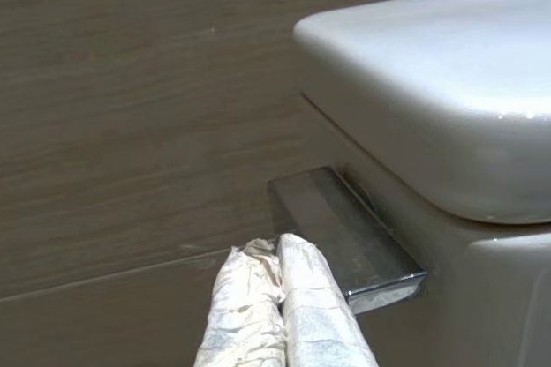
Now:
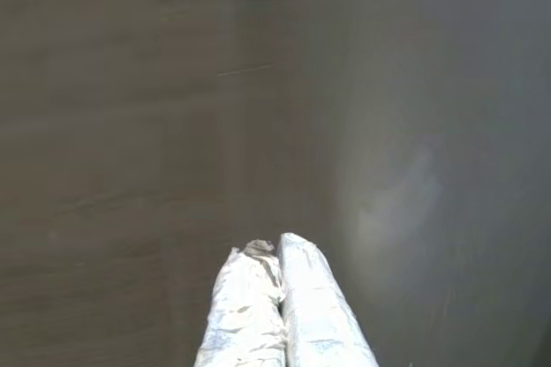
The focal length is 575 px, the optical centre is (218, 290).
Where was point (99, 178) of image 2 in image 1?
[204, 299]
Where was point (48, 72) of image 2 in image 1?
[166, 229]
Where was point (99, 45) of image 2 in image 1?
[205, 206]
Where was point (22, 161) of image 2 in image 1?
[145, 292]
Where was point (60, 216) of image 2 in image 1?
[173, 329]
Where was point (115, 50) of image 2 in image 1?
[218, 208]
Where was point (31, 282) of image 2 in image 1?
out of view
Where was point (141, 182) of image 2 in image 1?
hidden
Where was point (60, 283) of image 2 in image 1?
out of view
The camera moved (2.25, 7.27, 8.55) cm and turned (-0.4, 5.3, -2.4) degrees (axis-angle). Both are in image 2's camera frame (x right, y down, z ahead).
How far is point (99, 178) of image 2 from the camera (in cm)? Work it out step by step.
Match in image 1: (204, 299)
Lens distortion: small
Corrected for the turn = (204, 299) rotated by (0.4, -5.3, 2.4) degrees = (150, 293)
Parallax in y = 293 - 178 = 115 px
Pixels from centre = 293 - 290 = 3 px
Depth = (focal length · move down - pixels from centre · move ahead) / parallax = (575 · 7.27 - 3 · 8.55) / 115 = (4180.25 - 25.65) / 115 = 4154.6 / 115 = 36.1 cm
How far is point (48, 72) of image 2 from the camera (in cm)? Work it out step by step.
Match in image 1: (166, 229)
Lens distortion: small
Corrected for the turn = (166, 229) rotated by (0.4, -5.3, 2.4) degrees = (114, 221)
Parallax in y = 221 - 72 = 149 px
Pixels from centre = 221 - 290 = -69 px
Depth = (focal length · move down - pixels from centre · move ahead) / parallax = (575 · 7.27 - (-69) · 8.55) / 149 = (4180.25 - (-589.95)) / 149 = 4770.2 / 149 = 32.0 cm
